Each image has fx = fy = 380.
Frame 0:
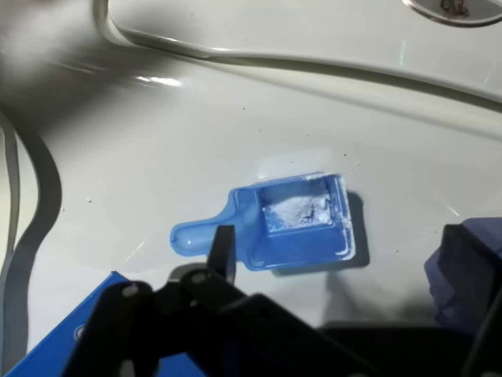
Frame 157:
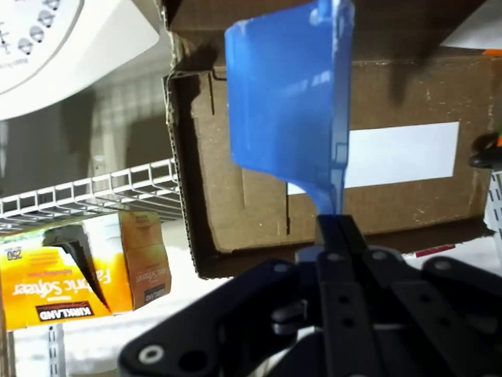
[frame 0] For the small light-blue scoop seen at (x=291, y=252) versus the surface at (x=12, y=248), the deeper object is the surface at (x=12, y=248).
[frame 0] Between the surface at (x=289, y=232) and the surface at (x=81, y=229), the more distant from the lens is the surface at (x=81, y=229).
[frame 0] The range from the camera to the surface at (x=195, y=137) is 0.301 m.
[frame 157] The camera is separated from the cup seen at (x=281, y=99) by 0.162 m.
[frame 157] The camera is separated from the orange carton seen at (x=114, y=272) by 0.496 m.
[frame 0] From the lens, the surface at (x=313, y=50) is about 0.274 m away.
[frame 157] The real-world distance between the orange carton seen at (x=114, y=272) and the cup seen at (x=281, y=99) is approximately 0.410 m.
